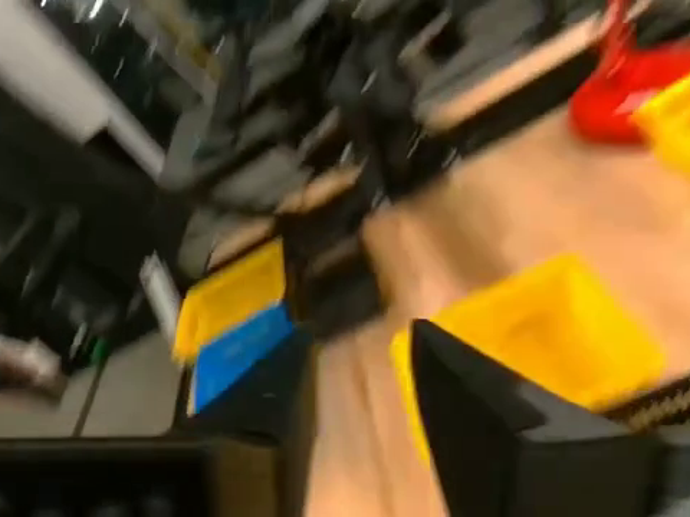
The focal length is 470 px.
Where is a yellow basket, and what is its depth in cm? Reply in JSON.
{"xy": [542, 322], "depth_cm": 38.1}
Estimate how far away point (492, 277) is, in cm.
45.6
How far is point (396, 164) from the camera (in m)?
0.613
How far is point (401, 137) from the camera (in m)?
0.603
